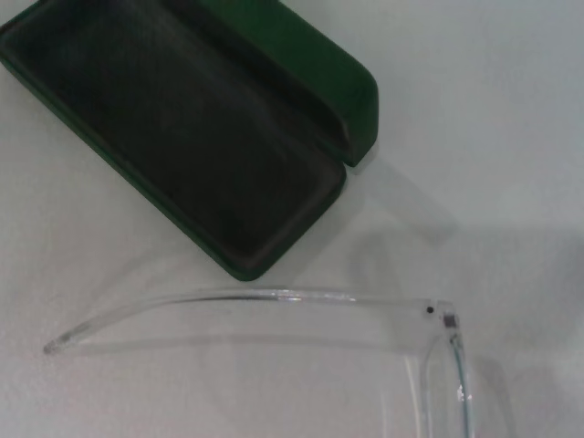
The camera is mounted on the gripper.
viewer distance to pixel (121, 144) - 9.5 inches.
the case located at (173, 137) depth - 9.6 inches.
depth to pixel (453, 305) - 9.5 inches.
